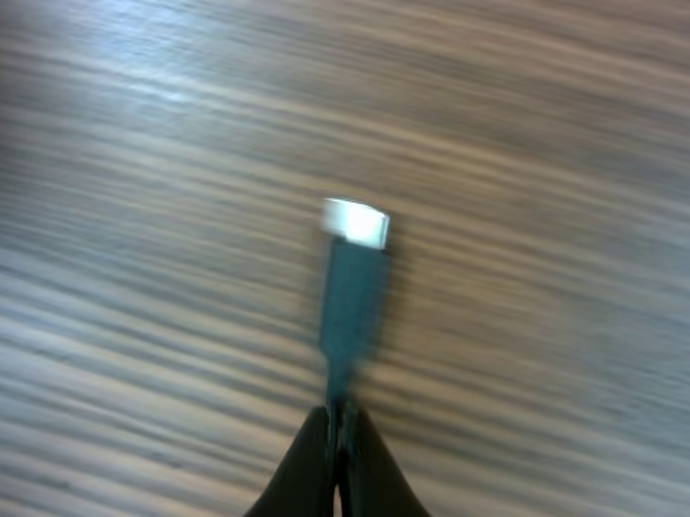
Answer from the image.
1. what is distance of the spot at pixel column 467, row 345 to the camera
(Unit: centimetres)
~9.4 cm
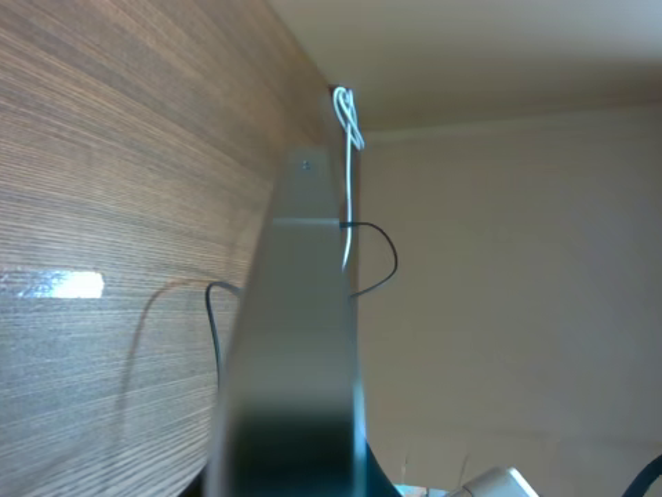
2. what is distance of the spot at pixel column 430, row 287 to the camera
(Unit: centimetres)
~99.0 cm
